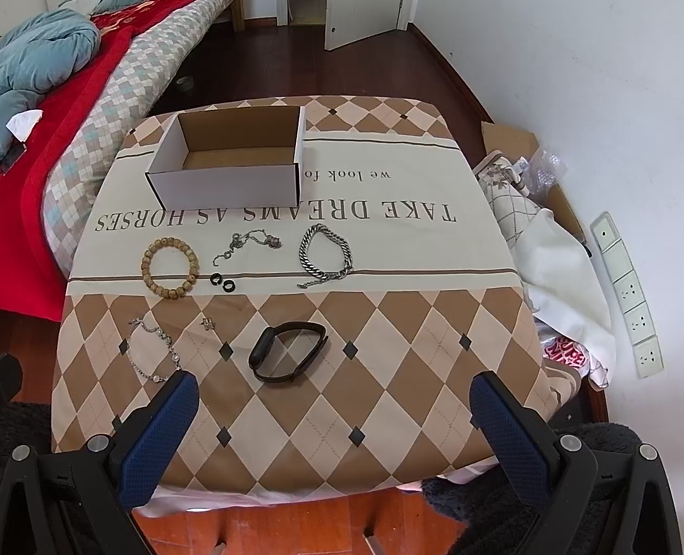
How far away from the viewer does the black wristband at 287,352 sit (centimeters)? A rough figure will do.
30 cm
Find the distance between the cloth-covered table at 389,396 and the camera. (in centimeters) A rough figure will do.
29 cm
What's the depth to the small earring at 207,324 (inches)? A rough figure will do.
12 in
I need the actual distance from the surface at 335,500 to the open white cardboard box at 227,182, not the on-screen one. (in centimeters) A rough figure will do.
66 cm
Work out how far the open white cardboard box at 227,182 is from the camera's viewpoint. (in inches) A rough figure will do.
13 in
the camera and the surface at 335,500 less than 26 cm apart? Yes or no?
no
